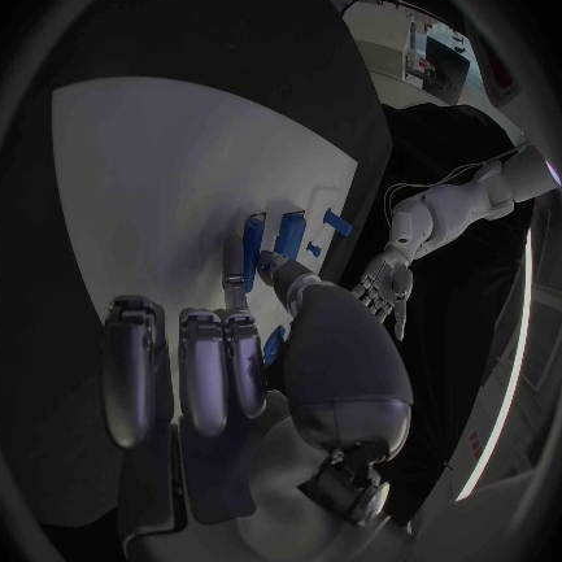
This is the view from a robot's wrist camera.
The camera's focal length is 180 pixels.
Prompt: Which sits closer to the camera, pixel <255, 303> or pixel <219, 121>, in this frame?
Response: Pixel <219, 121>.

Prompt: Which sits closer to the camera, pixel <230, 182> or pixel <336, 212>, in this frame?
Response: Pixel <230, 182>.

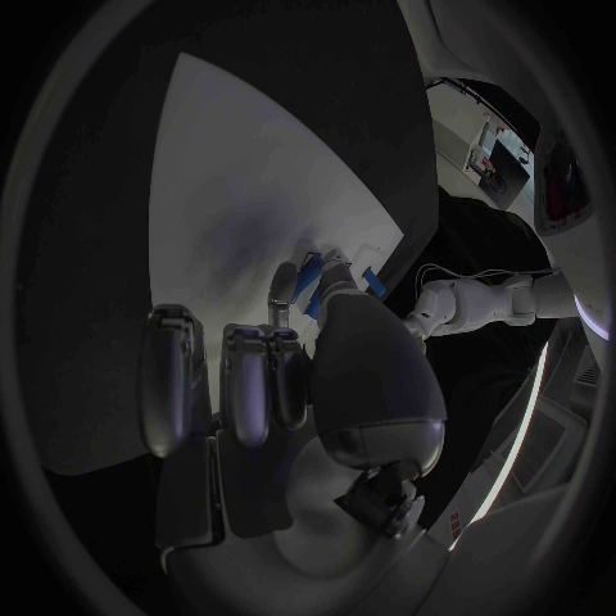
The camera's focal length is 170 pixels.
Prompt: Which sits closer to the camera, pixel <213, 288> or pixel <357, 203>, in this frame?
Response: Pixel <213, 288>.

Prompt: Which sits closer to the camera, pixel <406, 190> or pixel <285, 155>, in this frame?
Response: Pixel <285, 155>.

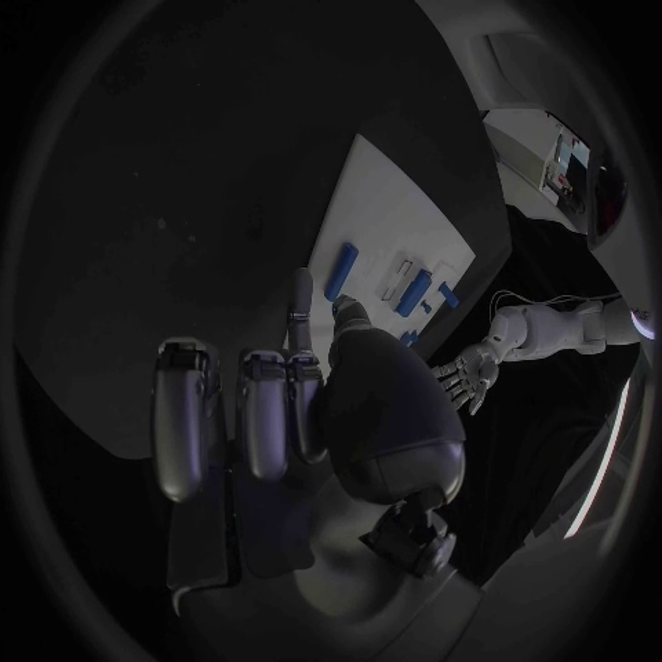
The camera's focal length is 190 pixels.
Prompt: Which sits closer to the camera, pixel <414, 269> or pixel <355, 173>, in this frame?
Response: Pixel <355, 173>.

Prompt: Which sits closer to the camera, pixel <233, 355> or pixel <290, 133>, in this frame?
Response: Pixel <290, 133>.

